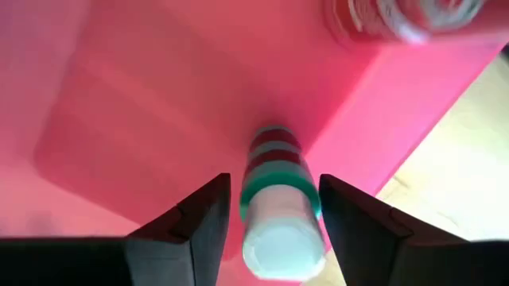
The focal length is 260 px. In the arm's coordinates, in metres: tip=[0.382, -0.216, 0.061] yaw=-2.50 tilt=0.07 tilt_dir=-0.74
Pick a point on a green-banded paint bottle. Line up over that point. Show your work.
Green-banded paint bottle: at (277, 214)
Spot straight below the gripper: (278, 184)
Gap right in the picture ~ -0.003 m
Gap up in the picture ~ 0.007 m, ignoring height (the point only appears below the landing spot because of the viewpoint)
Picture right, in the arm's axes = (cos(yaw), sin(yaw)) = (cos(-2.50), sin(-2.50)) = (-0.801, -0.598)
Picture up, in the arm's axes = (-sin(yaw), cos(yaw)) = (0.598, -0.801)
Move = gap right * picture right + gap up * picture up = -0.003 * (-0.801, -0.598) + 0.007 * (0.598, -0.801) = (0.007, -0.004) m
Target = tip + move = (0.382, -0.216) + (0.007, -0.004) = (0.389, -0.220) m
Length of the move = sqrt(0.007**2 + (-0.004)**2) = 0.008 m
Lined up before the move (within 0.02 m)? 0.008 < 0.02, so yes
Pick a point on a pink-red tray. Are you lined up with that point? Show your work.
Pink-red tray: at (159, 119)
Spot straight below the gripper: (278, 184)
Gap right in the picture ~ -0.075 m
Gap up in the picture ~ 0.013 m
Picture right, in the arm's axes = (cos(yaw), sin(yaw)) = (cos(-2.50), sin(-2.50)) = (-0.801, -0.598)
Picture up, in the arm's axes = (-sin(yaw), cos(yaw)) = (0.598, -0.801)
Move = gap right * picture right + gap up * picture up = -0.075 * (-0.801, -0.598) + 0.013 * (0.598, -0.801) = (0.068, 0.034) m
Target = tip + move = (0.382, -0.216) + (0.068, 0.034) = (0.450, -0.182) m
Length of the move = sqrt(0.068**2 + 0.034**2) = 0.076 m
Lined up (within 0.02 m)? 0.076 >= 0.02, so no
